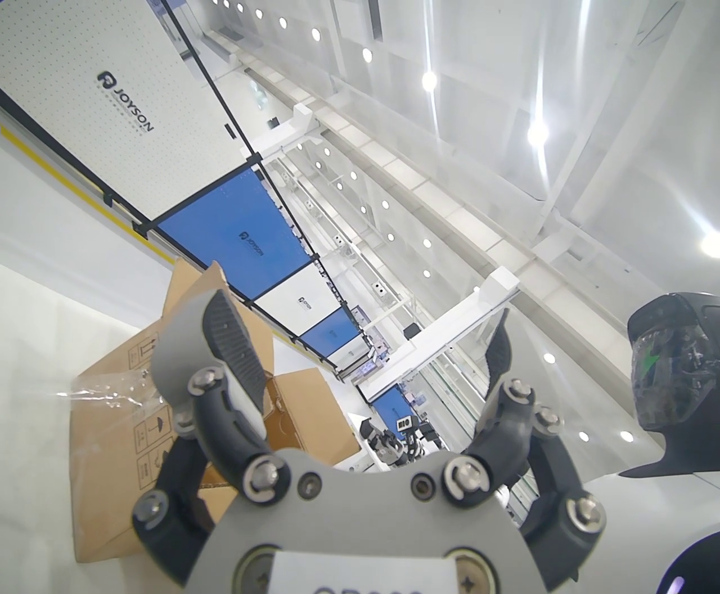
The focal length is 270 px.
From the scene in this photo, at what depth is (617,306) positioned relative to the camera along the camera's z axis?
498.3 cm

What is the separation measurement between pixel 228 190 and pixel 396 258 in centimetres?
661.0

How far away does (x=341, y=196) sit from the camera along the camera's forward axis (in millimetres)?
8776

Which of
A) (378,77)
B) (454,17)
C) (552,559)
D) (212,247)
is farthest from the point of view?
(378,77)

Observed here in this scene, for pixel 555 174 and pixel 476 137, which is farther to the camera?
pixel 476 137

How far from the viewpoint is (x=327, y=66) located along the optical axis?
6.825 meters

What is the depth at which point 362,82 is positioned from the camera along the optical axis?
251.71 inches

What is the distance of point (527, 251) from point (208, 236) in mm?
6077

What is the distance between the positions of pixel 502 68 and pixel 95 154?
17.670ft

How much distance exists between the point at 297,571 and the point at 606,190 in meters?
5.712

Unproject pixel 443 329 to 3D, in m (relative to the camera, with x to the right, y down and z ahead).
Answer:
(1.863, 0.793, 6.551)

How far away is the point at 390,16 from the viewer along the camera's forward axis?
4.750 meters

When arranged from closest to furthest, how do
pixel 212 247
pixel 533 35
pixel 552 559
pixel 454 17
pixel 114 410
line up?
pixel 552 559, pixel 114 410, pixel 212 247, pixel 533 35, pixel 454 17

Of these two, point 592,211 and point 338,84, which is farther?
point 338,84

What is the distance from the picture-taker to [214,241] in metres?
2.536

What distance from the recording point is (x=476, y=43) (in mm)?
4084

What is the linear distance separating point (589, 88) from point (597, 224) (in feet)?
7.009

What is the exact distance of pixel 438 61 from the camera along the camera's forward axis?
15.556 ft

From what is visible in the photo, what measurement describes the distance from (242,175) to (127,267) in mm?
1125

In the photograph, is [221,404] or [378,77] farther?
[378,77]

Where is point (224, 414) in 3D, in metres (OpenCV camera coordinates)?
(-0.039, 0.032, 0.073)

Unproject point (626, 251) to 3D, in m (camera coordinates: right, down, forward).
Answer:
(4.379, -0.762, 4.295)

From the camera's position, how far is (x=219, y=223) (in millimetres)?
2439
